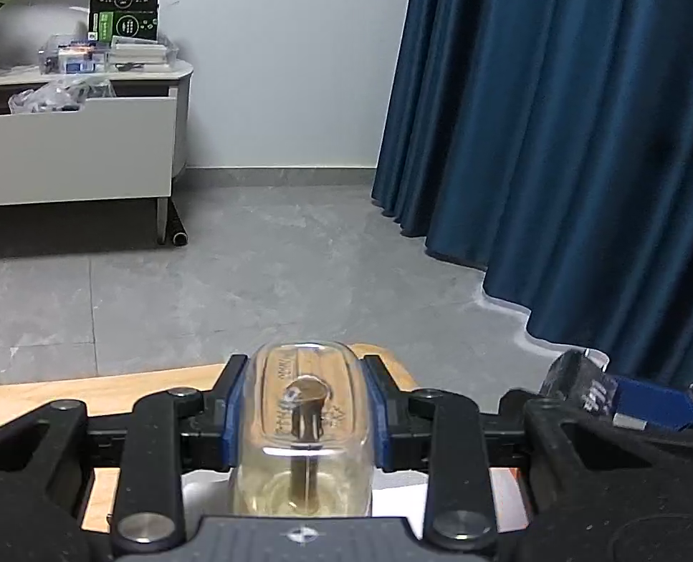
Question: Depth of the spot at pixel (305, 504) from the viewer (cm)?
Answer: 10.3 cm from the camera.

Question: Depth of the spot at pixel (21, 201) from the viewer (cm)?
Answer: 105.8 cm from the camera.

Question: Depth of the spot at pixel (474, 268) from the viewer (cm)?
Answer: 154.5 cm from the camera.

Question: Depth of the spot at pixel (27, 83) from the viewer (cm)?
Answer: 101.0 cm from the camera.

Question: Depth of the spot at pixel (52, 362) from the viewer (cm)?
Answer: 92.5 cm from the camera.

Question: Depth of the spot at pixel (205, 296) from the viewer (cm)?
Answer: 122.1 cm from the camera.

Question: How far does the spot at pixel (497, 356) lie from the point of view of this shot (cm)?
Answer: About 121.2 cm from the camera.

